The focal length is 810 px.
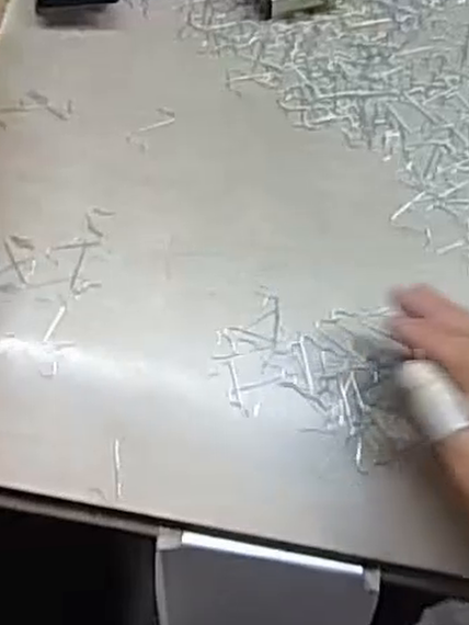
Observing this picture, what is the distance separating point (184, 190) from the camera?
502mm

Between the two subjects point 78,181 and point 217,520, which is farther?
point 78,181

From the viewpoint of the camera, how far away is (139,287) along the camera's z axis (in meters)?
0.47

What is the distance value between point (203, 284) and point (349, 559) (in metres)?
0.17

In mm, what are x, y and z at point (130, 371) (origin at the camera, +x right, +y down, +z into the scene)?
(-59, 33, 452)

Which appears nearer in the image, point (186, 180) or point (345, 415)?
point (345, 415)

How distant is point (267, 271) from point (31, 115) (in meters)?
0.18

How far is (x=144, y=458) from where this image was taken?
43.4cm

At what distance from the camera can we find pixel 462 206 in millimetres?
510

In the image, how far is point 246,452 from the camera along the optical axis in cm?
44.1

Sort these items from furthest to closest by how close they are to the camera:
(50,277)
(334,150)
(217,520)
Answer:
1. (334,150)
2. (50,277)
3. (217,520)

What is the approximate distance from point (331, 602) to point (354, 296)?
180 mm

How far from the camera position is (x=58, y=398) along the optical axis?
0.44 meters

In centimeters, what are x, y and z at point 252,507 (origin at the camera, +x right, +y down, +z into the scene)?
(0.9, 10.3, 43.1)

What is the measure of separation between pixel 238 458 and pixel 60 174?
0.21 metres

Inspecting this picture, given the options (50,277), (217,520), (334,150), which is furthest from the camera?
(334,150)

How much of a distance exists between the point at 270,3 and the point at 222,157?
0.12 metres

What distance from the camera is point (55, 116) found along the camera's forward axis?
516mm

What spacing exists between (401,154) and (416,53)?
0.266 feet

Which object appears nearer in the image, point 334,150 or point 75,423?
point 75,423

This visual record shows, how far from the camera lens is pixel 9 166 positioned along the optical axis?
0.50 meters

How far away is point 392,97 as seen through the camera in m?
0.54

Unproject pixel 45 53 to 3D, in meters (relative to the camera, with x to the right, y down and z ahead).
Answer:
(-0.126, -0.172, 0.533)
